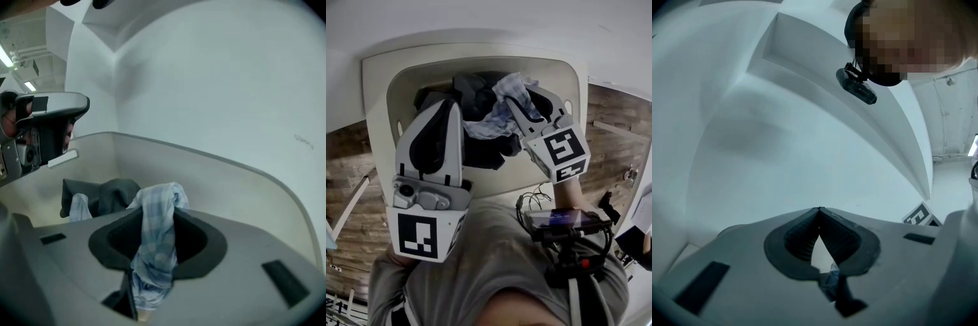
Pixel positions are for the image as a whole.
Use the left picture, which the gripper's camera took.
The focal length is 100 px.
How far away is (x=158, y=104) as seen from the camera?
0.758 feet

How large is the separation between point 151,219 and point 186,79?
259mm

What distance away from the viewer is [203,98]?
16.8 centimetres

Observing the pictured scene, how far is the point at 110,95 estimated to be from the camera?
33.3cm

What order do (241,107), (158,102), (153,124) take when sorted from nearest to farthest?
(241,107)
(158,102)
(153,124)

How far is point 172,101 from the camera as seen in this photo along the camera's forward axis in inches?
8.10

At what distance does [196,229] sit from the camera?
0.065 m

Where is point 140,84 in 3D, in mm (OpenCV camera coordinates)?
(-66, -235, 238)

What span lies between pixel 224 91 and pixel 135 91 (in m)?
0.257

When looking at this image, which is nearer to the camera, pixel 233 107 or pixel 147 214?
pixel 147 214

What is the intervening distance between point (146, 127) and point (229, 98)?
23.0 cm

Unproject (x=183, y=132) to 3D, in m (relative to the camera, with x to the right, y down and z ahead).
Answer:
(0.050, -0.073, 0.225)

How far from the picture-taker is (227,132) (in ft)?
0.557

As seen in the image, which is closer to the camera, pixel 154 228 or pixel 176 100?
pixel 154 228

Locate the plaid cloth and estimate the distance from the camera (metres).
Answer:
(157, 230), 0.092 metres

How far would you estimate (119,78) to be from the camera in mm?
283

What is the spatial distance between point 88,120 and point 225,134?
459 mm

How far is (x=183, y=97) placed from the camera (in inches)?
7.42
